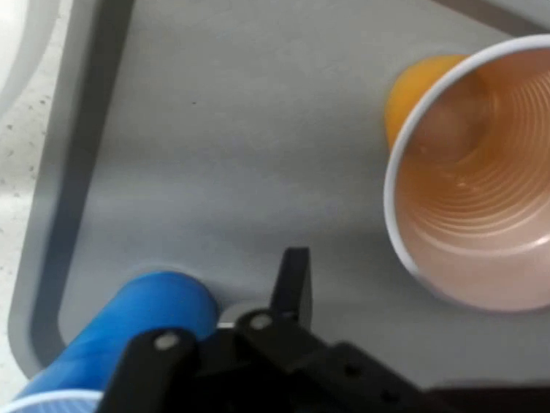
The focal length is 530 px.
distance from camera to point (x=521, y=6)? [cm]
23.1 centimetres
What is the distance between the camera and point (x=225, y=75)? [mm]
264 millimetres
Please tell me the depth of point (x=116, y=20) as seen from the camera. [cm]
25.2 centimetres
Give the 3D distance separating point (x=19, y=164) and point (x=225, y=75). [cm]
11.4 centimetres
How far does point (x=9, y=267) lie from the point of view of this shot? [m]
0.314 metres
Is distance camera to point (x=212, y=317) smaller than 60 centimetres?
yes
